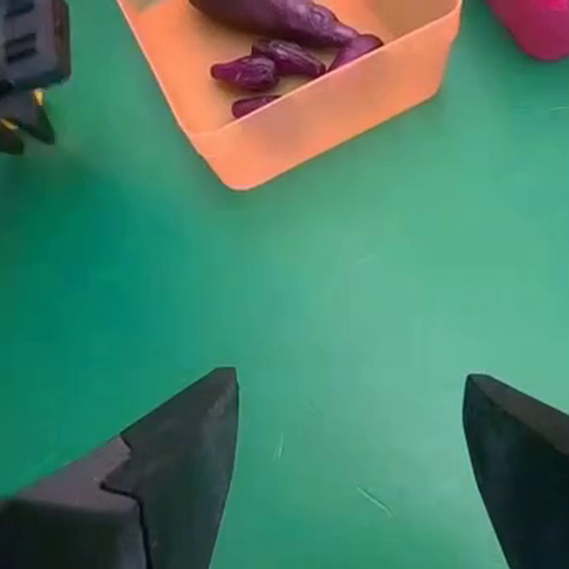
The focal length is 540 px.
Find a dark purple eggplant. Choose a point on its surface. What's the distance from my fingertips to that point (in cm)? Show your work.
Where the fingertips would meet: pixel (358, 390), depth ≈ 10.9 cm
Dark purple eggplant: pixel (295, 63), depth ≈ 38.6 cm
Forward = object depth − fingertip depth = 38.6 − 10.9 = 27.7 cm
Right of the fingertips ≈ -1.9 cm
Down from the fingertips ≈ -19.0 cm
Total distance = √(forward² + right² + down²) = √(27.7² + (-1.9)² + (-19.0)²) = 33.6 cm
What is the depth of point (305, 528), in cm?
26.8
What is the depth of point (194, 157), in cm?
38.7
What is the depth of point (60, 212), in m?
0.39
